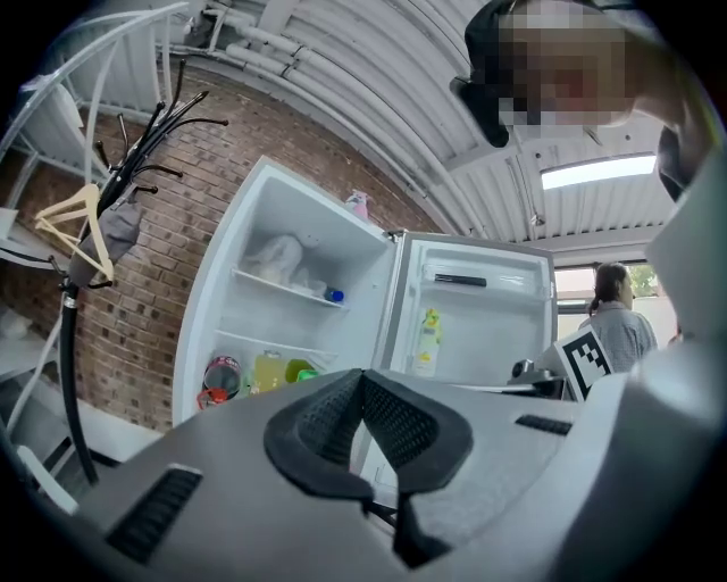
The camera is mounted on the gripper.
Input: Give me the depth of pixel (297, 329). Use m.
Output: 0.780 meters
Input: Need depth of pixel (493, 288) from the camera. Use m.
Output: 0.366 meters
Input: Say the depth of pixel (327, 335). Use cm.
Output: 70.3 centimeters
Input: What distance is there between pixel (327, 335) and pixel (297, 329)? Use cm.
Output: 18.4 centimeters
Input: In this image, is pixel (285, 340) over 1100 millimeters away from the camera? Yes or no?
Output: no
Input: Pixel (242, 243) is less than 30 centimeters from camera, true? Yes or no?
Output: no
